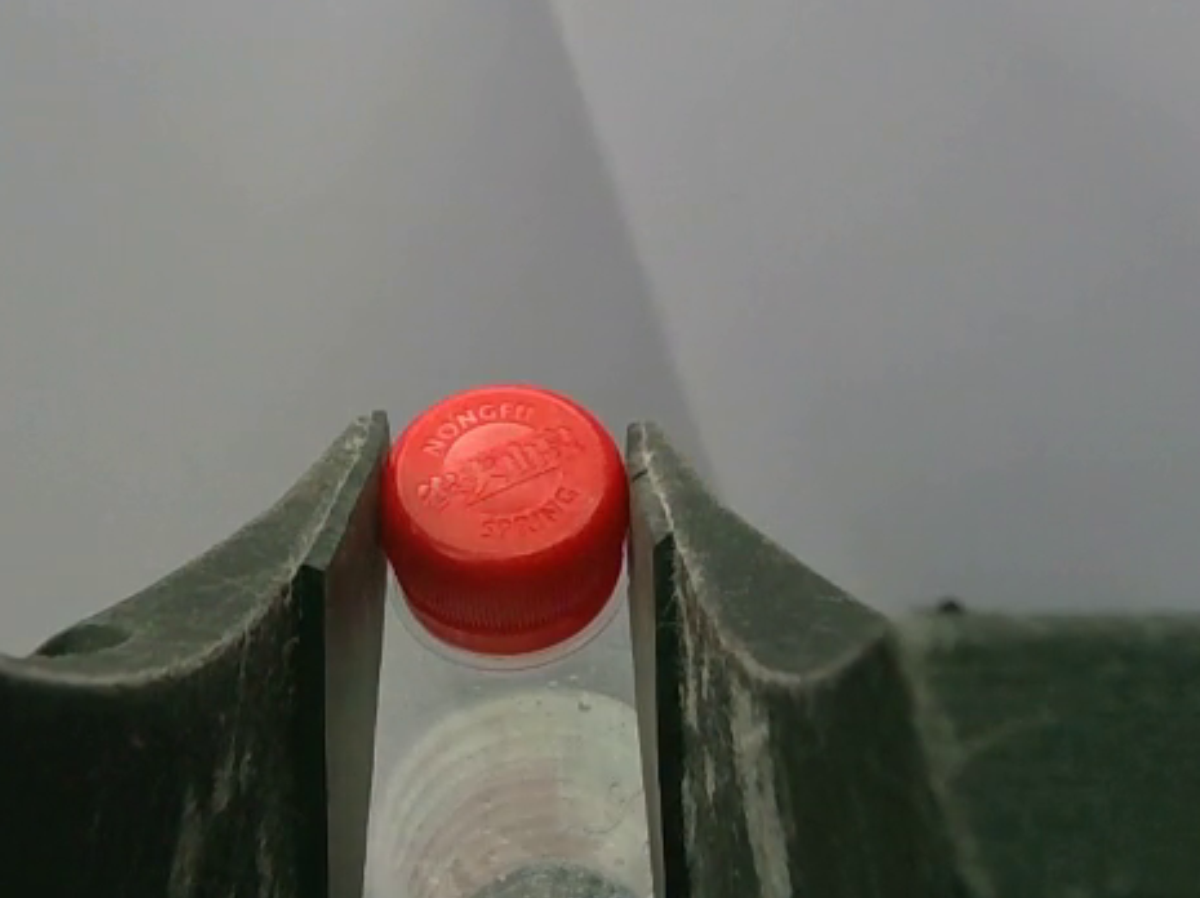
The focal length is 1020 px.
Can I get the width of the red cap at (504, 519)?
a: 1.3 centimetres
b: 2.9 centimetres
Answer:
b: 2.9 centimetres
